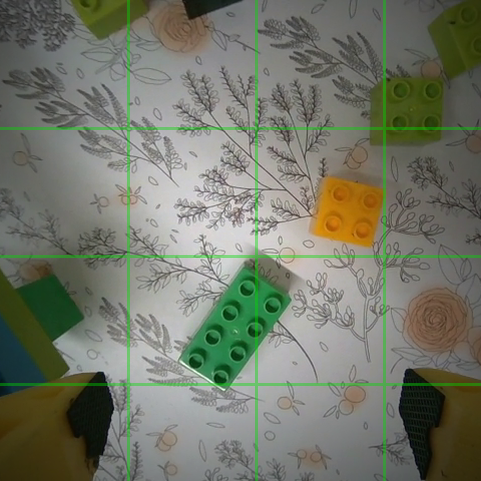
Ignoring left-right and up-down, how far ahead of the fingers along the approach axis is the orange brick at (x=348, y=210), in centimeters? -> 12.1 cm
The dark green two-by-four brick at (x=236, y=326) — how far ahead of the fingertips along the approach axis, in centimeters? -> 10.1 cm
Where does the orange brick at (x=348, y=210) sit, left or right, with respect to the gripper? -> right
